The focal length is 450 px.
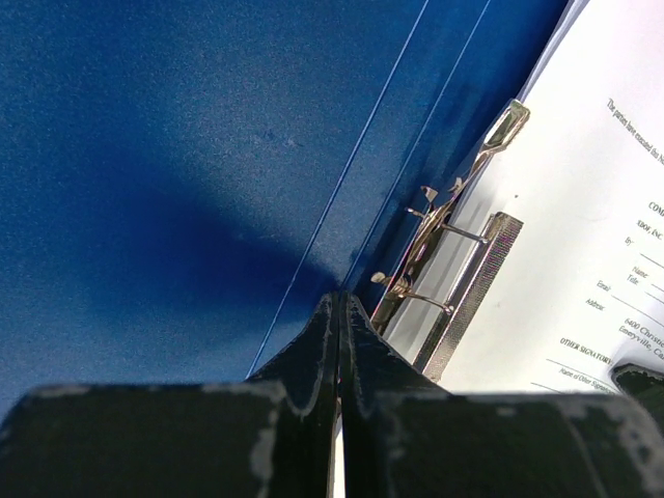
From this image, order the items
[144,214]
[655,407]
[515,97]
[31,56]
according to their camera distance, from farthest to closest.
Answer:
[655,407], [515,97], [144,214], [31,56]

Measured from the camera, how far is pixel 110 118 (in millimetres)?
112

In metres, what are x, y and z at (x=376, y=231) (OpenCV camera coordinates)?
(0.015, -0.006, 0.150)

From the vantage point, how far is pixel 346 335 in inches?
4.13

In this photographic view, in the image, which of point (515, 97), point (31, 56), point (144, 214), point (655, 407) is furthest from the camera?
point (655, 407)

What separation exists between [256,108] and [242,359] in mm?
80

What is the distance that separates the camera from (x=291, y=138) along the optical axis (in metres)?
0.129

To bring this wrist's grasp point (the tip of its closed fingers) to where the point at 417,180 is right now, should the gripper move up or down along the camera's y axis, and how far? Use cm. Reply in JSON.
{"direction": "up", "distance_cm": 4.2}

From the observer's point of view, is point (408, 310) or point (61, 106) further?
point (408, 310)

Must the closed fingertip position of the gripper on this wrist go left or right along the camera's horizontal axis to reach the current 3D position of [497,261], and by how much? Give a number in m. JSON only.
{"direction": "right", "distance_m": 0.053}

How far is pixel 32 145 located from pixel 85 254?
30 millimetres

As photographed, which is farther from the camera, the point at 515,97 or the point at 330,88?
the point at 515,97

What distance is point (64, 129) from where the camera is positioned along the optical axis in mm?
109

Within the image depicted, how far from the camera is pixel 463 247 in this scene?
0.150m

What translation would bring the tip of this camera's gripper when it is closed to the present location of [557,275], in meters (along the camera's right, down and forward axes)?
(0.093, -0.008, 0.037)

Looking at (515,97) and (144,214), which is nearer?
(144,214)

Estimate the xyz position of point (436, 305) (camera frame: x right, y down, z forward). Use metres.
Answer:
(0.035, 0.019, 0.148)

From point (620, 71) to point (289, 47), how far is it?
0.124m

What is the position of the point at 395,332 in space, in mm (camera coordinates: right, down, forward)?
(22, 29, 156)

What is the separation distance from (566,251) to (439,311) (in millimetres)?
71

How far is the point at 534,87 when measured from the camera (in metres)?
0.148

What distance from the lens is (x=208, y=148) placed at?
12.2 centimetres

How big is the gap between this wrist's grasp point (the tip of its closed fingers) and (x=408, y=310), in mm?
25

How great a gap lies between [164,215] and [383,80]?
0.073 meters

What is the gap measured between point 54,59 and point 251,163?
0.051 meters

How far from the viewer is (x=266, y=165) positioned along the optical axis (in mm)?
129

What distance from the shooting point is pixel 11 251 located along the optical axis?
115mm
